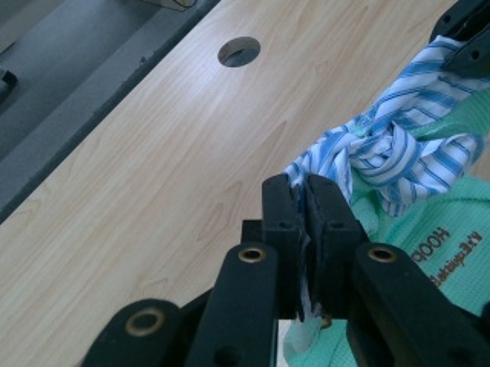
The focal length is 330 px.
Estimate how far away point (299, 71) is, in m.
0.336
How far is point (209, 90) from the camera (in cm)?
34.9
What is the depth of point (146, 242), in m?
0.279
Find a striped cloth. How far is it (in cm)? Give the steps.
Position in the image: (411, 168)
Endpoints: (379, 98), (452, 183)
Span in pixels = √((452 − 379)² + (183 − 98)²) = 112 px
True span ≈ 4.1 cm
Distance = focal length × true span ÷ span in pixels = 330 × 4.1 ÷ 112 = 12.1 cm
